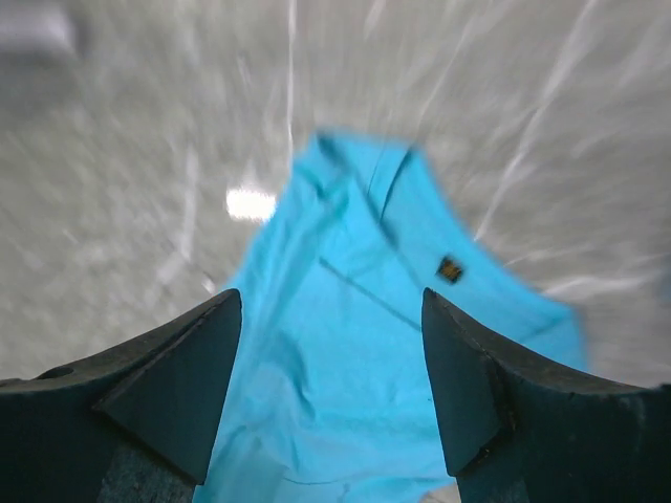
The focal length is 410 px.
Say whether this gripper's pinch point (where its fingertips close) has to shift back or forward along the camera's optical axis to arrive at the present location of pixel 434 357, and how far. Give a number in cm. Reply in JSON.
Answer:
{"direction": "back", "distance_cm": 2.3}

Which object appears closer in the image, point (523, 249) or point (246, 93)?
point (523, 249)

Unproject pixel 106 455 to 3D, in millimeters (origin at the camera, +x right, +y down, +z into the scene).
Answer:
(-39, 34, 67)

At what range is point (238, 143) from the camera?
0.363 meters

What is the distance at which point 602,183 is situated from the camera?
0.910 feet

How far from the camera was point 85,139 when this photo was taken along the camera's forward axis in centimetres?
41.8

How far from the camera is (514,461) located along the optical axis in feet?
0.221

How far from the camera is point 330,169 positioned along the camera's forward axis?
1.099ft

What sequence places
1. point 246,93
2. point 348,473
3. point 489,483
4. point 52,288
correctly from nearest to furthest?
point 489,483, point 348,473, point 246,93, point 52,288

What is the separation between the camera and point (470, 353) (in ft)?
0.296

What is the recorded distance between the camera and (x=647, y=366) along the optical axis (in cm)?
26.9

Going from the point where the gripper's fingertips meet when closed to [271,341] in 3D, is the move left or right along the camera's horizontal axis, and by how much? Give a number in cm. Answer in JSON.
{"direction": "left", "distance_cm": 5.7}

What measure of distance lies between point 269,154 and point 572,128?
0.233 meters

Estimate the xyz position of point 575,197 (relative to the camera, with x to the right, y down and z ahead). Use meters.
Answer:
(0.160, -0.036, 0.282)

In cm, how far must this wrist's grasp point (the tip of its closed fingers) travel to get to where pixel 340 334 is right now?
18.6

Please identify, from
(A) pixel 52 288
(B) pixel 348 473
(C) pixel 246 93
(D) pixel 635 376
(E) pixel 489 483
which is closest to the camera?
(E) pixel 489 483

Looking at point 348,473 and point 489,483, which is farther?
point 348,473

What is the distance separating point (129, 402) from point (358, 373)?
0.862 feet

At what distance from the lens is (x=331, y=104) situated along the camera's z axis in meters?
0.336

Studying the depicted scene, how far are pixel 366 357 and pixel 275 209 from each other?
0.144 m

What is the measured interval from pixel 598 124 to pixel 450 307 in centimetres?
23.4

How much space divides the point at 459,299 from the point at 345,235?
0.100 metres

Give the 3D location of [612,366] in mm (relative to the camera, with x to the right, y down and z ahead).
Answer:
(182, 79, 275)

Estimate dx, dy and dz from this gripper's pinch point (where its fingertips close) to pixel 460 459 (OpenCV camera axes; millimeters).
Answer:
(33, 32, -51)

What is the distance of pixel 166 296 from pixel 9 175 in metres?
0.248

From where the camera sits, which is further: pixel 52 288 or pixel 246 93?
pixel 52 288

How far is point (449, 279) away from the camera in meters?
0.305
